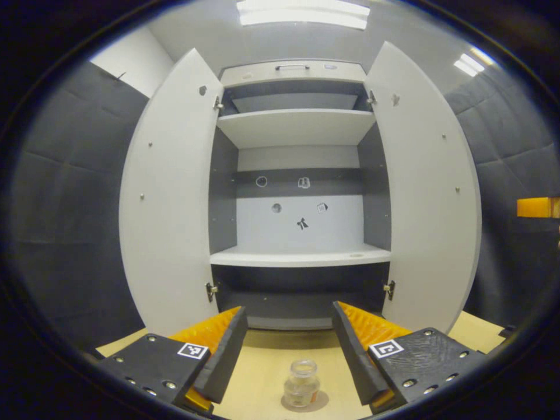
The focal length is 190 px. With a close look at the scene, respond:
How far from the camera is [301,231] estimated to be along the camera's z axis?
0.719 metres

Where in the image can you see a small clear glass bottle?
(301,382)

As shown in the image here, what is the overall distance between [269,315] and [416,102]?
0.710 metres

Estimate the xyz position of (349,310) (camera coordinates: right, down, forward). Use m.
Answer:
(0.053, 0.089, 0.119)

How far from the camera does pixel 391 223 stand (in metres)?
0.437

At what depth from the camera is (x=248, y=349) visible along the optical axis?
0.425m

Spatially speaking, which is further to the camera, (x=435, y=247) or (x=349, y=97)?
(x=349, y=97)

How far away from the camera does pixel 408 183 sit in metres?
0.332

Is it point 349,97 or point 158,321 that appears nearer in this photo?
point 158,321

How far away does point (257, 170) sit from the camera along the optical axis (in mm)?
740

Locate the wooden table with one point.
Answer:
(265, 373)

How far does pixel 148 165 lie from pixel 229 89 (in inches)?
18.85

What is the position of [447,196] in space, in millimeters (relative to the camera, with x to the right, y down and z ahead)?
(264, -26, 207)

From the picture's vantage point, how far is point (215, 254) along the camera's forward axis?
0.527m

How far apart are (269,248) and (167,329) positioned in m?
0.531

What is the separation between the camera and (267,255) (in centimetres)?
54.0

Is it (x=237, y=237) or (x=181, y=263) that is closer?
(x=181, y=263)

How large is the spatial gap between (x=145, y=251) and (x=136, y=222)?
0.179 feet

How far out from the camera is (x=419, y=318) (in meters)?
0.230
